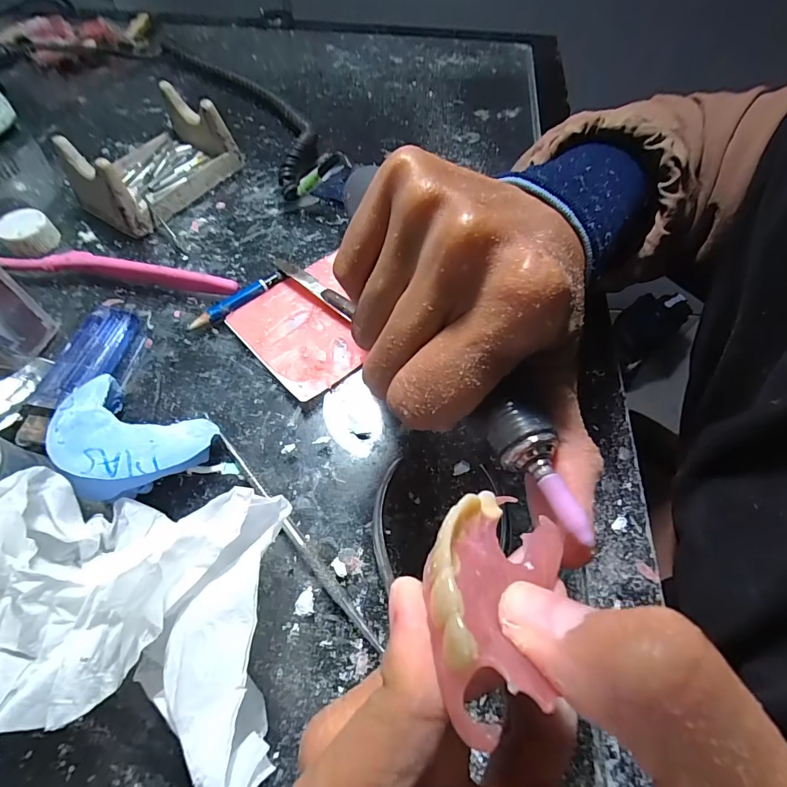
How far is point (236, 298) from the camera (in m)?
0.238
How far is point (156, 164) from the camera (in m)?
0.260
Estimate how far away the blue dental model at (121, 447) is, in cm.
18.6
